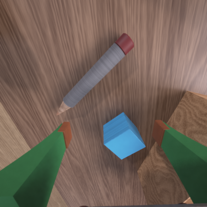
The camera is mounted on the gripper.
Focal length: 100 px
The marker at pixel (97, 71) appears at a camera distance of 11.2 centimetres.
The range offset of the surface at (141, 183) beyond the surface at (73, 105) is 6.9 centimetres.
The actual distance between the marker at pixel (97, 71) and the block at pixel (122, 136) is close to 8.3 centimetres.
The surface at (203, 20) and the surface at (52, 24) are 15.9 centimetres apart.
